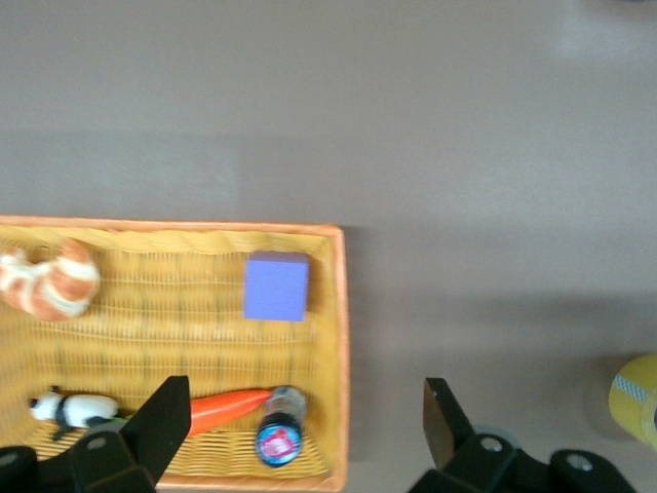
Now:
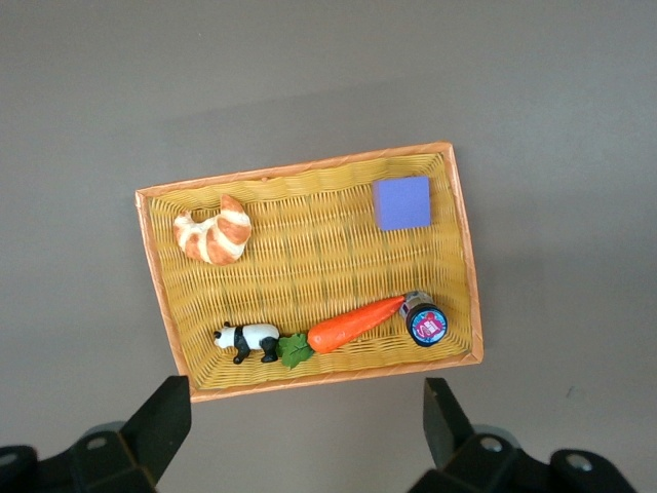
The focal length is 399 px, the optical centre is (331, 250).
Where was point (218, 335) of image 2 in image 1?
[34, 404]
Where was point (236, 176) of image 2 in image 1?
[77, 222]
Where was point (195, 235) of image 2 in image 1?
[20, 282]
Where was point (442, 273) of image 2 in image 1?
[319, 372]
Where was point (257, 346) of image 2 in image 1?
[81, 425]
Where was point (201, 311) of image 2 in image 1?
[25, 369]
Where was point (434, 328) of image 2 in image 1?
[284, 447]
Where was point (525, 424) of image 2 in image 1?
out of view
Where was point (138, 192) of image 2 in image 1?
out of view
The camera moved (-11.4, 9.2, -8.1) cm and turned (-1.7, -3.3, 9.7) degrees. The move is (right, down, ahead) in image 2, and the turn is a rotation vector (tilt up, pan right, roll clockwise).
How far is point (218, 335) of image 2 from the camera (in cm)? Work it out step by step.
Match in image 1: (34, 404)
Lens distortion: small
With the camera's turn undone = (34, 404) rotated by (1.7, 3.3, -9.7) degrees = (99, 429)
Disparity in x = 99 − 218 = -119 px
Pixels from centre = 99 − 331 = -232 px
Depth = (focal length × move right − pixels from centre × move ahead) ÷ disparity = (399 × (-11.4) − (-232) × (-8.1)) ÷ (-119) = (-4548.6 − 1879.2) ÷ (-119) = -6427.8 ÷ (-119) = 54.0 cm
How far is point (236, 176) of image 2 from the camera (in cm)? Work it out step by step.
Match in image 1: (77, 222)
Lens distortion: small
With the camera's turn undone = (77, 222) rotated by (1.7, 3.3, -9.7) degrees = (106, 251)
Disparity in x = 106 − 236 = -130 px
Pixels from centre = 106 − 331 = -225 px
Depth = (focal length × move right − pixels from centre × move ahead) ÷ disparity = (399 × (-11.4) − (-225) × (-8.1)) ÷ (-130) = (-4548.6 − 1822.5) ÷ (-130) = -6371.1 ÷ (-130) = 49.0 cm
